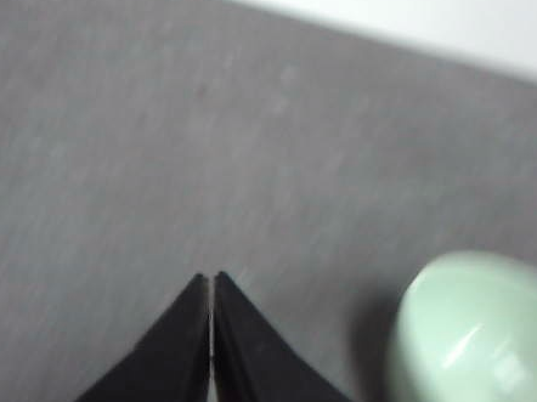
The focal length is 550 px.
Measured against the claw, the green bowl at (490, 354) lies right.
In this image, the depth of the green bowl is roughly 308 millimetres.
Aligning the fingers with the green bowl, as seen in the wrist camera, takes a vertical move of 139 millimetres down.
